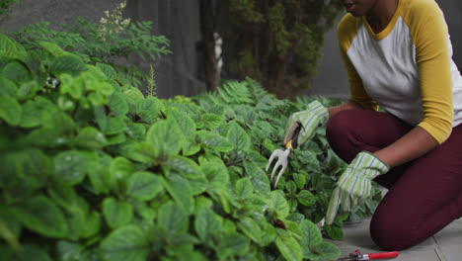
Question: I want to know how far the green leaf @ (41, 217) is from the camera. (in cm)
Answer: about 80.7 centimeters

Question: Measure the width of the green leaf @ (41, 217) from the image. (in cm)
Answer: about 5.2 centimeters

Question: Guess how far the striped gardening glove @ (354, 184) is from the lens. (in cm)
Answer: about 123.8 centimeters

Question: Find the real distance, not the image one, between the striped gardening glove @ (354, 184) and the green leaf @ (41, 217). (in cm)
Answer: about 71.0 centimeters

